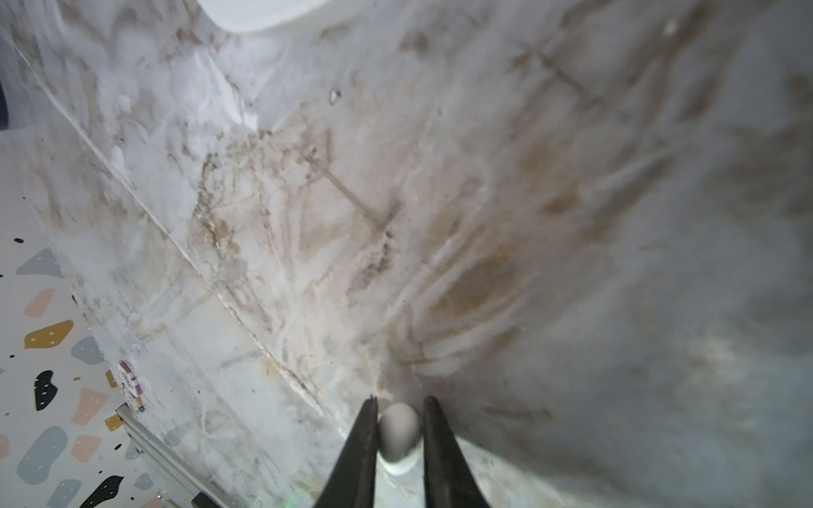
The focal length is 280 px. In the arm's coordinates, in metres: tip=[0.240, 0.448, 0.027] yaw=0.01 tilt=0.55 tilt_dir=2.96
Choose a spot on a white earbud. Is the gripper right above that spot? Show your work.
White earbud: at (399, 434)
Going straight down, the gripper lands at: (402, 414)
Gap right in the image ≈ 0.002 m
Gap up in the image ≈ -0.004 m
Image right, in the arm's axes = (cos(yaw), sin(yaw)) = (cos(0.01), sin(0.01)) = (1.000, 0.010)
Image up, in the arm's axes = (-sin(yaw), cos(yaw)) = (-0.010, 1.000)
Move = gap right × image right + gap up × image up = 0.002 × (1.000, 0.010) + (-0.004) × (-0.010, 1.000) = (0.002, -0.004) m
Goal = tip + move = (0.240, 0.448) + (0.002, -0.004) = (0.242, 0.444) m
Length of the move = √(0.002² + (-0.004)²) = 0.004 m
Lined up (within 0.02 m)? 0.004 < 0.02, so yes
